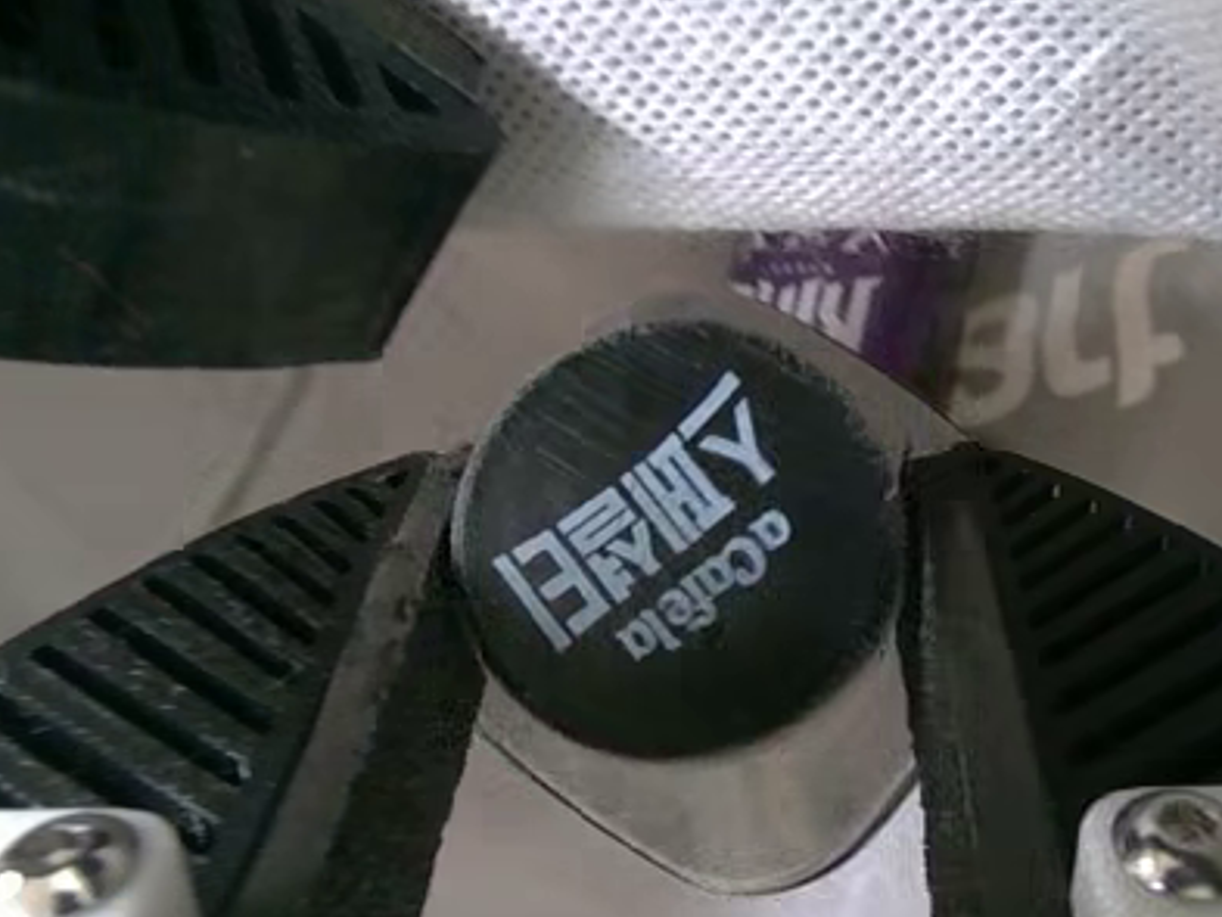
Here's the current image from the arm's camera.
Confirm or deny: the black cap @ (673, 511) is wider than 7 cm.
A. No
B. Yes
A

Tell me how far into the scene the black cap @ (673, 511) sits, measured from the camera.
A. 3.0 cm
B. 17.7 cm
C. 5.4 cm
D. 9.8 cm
D

